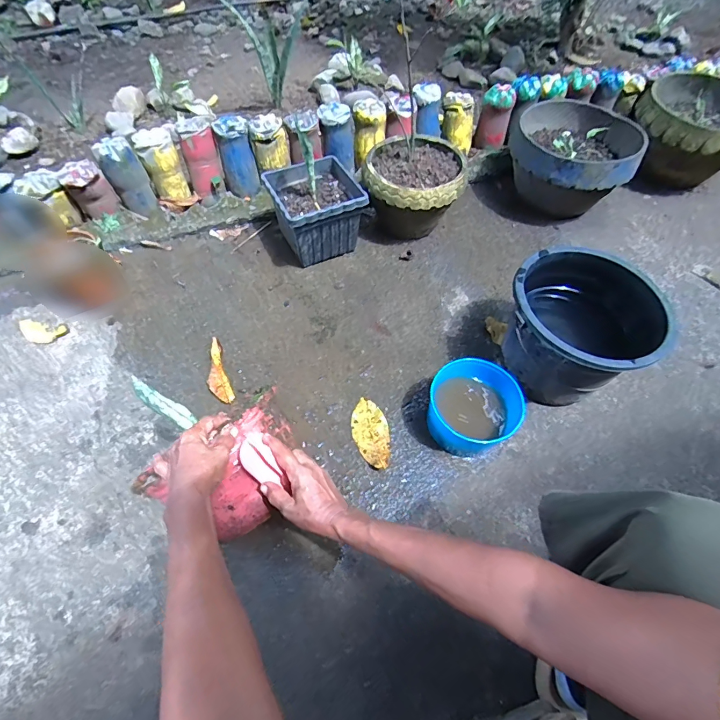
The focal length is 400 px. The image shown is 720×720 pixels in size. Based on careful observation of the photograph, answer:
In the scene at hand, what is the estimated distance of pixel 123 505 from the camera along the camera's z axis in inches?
27.77

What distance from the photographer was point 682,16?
1.932 metres

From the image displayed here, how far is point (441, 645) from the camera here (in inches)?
23.89

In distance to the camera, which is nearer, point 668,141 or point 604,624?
point 604,624

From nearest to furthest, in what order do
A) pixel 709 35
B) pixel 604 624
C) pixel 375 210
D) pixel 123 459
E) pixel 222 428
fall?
1. pixel 604 624
2. pixel 222 428
3. pixel 123 459
4. pixel 375 210
5. pixel 709 35

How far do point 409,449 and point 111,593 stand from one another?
0.540m

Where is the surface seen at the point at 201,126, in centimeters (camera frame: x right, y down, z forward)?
(-40.4, -59.6, 103.2)

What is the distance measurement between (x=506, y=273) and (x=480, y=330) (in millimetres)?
204

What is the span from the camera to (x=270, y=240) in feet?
3.558

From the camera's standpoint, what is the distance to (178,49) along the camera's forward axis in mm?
1753

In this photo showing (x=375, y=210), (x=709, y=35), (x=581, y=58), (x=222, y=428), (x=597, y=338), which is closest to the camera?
(x=222, y=428)

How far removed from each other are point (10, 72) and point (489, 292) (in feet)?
6.691

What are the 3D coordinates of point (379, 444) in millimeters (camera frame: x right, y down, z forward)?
(37, 162, 772)

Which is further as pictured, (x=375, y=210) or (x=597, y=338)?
(x=375, y=210)

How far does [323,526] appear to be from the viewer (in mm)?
471

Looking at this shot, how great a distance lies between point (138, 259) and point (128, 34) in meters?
1.507

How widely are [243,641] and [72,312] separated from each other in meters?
1.004

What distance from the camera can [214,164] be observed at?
108.0 centimetres

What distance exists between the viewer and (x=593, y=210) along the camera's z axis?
3.799 feet

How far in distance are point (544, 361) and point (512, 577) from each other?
475 mm

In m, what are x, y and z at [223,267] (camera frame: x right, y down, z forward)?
(-0.343, -0.233, 1.017)

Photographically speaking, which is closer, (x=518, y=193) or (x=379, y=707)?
(x=379, y=707)

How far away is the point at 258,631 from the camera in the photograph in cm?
62.1
